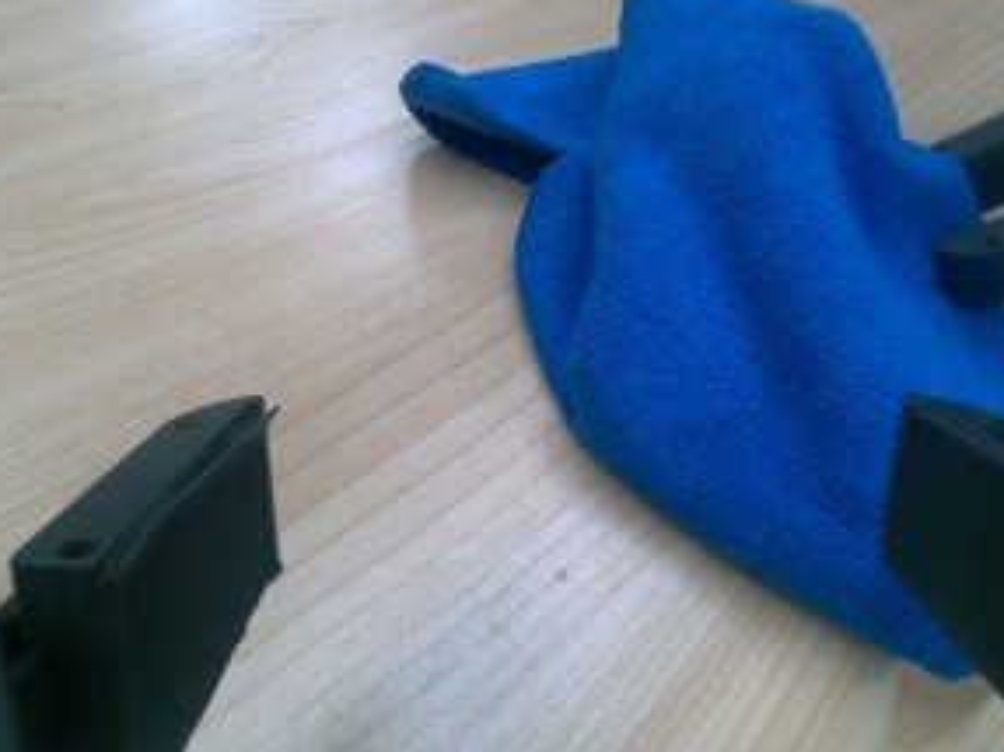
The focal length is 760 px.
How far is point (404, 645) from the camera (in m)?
0.14
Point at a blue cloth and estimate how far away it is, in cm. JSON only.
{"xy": [739, 208], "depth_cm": 16.8}
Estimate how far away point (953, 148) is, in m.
0.19
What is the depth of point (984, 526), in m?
0.08
